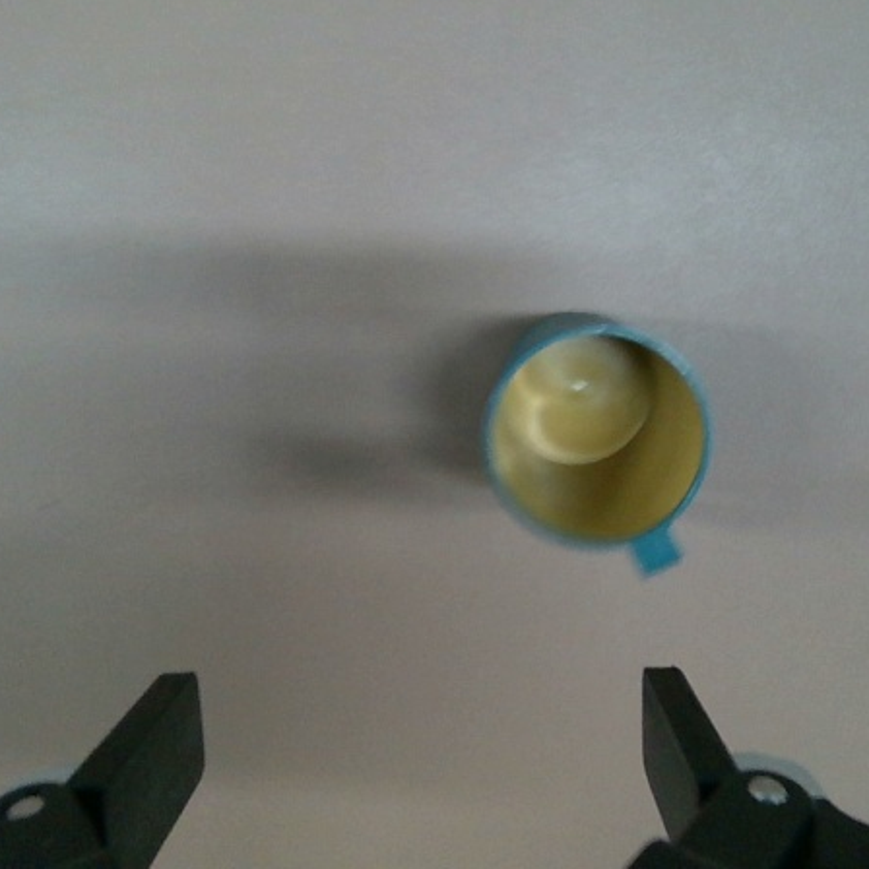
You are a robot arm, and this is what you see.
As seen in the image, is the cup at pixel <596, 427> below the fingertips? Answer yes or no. No.
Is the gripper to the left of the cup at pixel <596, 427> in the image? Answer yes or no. Yes.
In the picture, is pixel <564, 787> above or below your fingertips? In the picture, pixel <564, 787> is below the fingertips.
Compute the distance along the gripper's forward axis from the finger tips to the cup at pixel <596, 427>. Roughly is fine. Something like 20 cm.
